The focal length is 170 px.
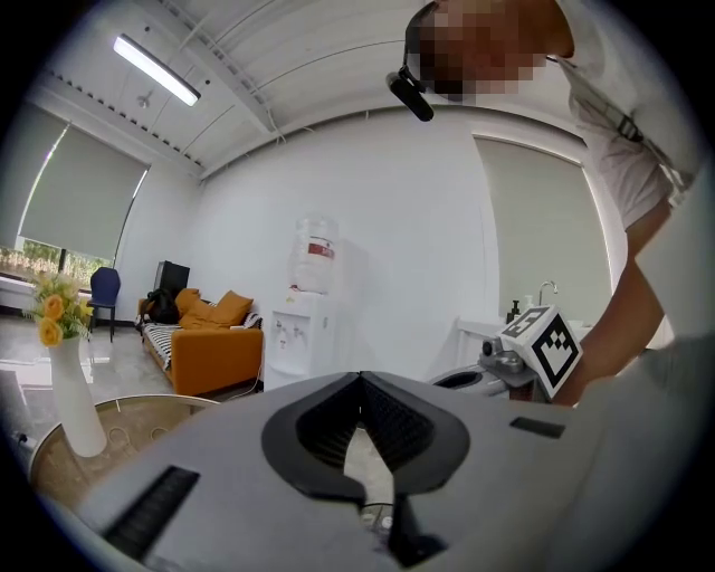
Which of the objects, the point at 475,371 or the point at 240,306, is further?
the point at 240,306

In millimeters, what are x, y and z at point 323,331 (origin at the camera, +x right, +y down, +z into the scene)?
(-192, 253, 895)

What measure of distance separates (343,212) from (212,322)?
1.391 metres

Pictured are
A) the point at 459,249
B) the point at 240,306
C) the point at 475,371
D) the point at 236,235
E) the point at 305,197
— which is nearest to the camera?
the point at 475,371

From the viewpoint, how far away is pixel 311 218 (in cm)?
95.1

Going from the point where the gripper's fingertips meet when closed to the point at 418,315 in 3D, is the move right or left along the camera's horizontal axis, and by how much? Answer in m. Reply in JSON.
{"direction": "right", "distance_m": 0.346}

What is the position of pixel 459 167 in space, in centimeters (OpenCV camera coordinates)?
(77.6, -90.8, 102.4)

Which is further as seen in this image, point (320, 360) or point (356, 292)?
point (356, 292)

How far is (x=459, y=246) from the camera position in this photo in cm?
95.0

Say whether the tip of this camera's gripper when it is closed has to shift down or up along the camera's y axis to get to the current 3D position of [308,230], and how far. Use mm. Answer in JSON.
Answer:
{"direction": "up", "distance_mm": 368}

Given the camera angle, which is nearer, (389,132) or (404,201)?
(404,201)

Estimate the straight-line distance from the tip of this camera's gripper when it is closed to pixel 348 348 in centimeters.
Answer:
99.9

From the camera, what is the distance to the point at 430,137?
1128 millimetres

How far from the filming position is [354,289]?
1.097 metres

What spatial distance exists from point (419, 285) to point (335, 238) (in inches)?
23.25

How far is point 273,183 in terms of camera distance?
1559 mm

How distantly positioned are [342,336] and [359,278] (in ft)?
1.296

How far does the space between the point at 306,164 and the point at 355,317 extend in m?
1.569

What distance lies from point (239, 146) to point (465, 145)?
282.2 centimetres

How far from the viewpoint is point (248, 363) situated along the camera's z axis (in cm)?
109.1

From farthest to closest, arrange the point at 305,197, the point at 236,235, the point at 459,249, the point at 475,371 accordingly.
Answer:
the point at 236,235
the point at 305,197
the point at 459,249
the point at 475,371

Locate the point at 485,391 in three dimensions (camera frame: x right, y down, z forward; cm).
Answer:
(11.8, 9.9, 11.9)

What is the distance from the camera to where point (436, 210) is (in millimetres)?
1028

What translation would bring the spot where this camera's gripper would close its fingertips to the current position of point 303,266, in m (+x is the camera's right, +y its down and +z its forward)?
(-0.315, -0.157, 0.801)

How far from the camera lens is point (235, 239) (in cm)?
158.6

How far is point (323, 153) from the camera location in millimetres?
1426

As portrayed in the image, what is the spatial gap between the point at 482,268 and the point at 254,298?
174.6 cm
